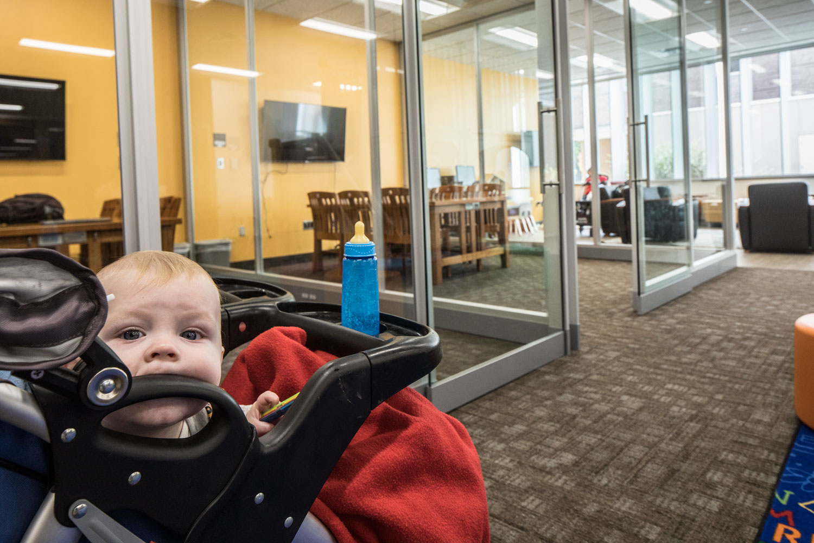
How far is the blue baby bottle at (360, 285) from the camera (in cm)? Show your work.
Endpoints: (360, 221), (360, 331)
True span: about 18.3 cm
Span in pixels = 331 - 221 = 110 px
Focal length: about 560 px
Depth = focal length * true span / span in pixels = 560 * 18.3 / 110 = 93.2 cm
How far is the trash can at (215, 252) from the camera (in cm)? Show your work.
Endpoints: (194, 249), (231, 249)
True span: about 24.1 cm
Span in pixels = 231 - 194 = 37 px
Depth = focal length * true span / span in pixels = 560 * 24.1 / 37 = 364.8 cm
